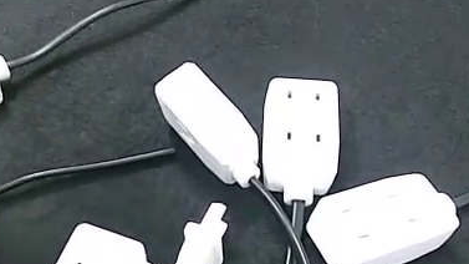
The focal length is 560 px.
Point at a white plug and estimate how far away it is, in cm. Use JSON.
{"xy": [371, 228], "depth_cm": 20.4}
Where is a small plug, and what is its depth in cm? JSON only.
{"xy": [200, 257], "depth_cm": 20.6}
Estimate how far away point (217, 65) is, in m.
0.270
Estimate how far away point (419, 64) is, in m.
0.260
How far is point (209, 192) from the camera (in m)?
0.239
